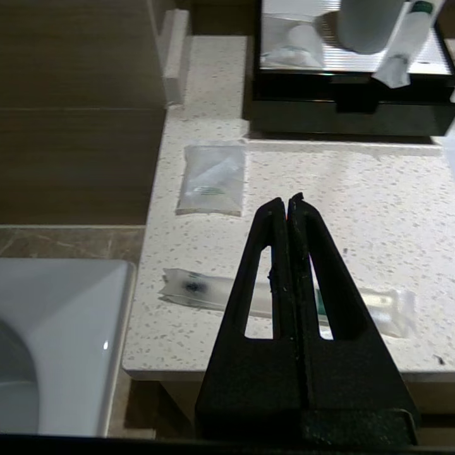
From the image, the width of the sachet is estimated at 6.1 cm.
